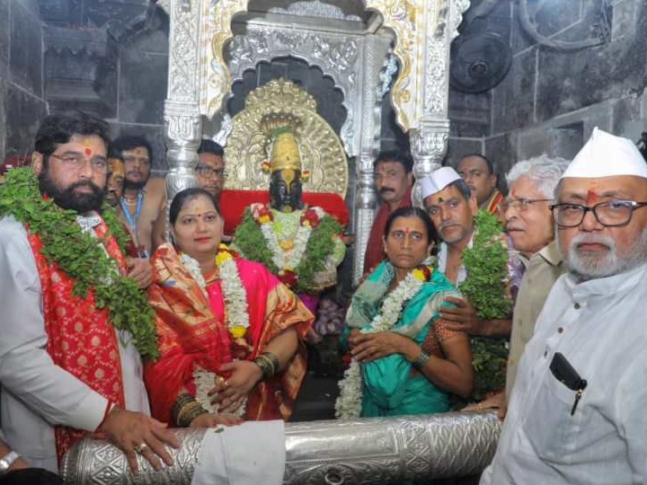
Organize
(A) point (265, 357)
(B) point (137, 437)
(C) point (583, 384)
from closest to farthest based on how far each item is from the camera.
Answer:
(C) point (583, 384) < (B) point (137, 437) < (A) point (265, 357)

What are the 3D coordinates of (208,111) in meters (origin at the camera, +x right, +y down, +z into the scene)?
(-0.88, -0.99, 4.03)

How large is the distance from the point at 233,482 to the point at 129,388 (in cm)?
78

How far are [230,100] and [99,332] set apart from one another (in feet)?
14.1

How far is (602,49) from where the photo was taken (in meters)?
4.50

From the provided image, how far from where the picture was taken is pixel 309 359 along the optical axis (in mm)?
4945

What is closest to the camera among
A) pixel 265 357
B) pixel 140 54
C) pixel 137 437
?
pixel 137 437

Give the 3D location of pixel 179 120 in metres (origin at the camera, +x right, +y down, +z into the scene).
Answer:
(-1.06, -0.90, 3.91)

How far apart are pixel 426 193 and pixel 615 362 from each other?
2211 mm

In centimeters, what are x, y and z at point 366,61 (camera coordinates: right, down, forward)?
(48, -204, 596)

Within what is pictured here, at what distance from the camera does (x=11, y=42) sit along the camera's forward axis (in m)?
4.18

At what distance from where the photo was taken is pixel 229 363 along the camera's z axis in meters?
2.62

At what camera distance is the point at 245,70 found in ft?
19.0

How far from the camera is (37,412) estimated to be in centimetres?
211

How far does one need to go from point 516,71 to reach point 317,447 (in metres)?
5.23

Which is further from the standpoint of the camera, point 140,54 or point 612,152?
point 140,54

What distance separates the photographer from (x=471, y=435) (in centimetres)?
202

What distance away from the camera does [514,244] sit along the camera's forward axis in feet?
8.62

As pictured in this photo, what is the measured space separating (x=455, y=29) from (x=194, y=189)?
8.69 ft

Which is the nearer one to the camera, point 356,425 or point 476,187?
point 356,425

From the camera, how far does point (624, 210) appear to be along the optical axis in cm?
152

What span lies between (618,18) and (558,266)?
3.21 metres

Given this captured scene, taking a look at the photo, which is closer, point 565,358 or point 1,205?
point 565,358
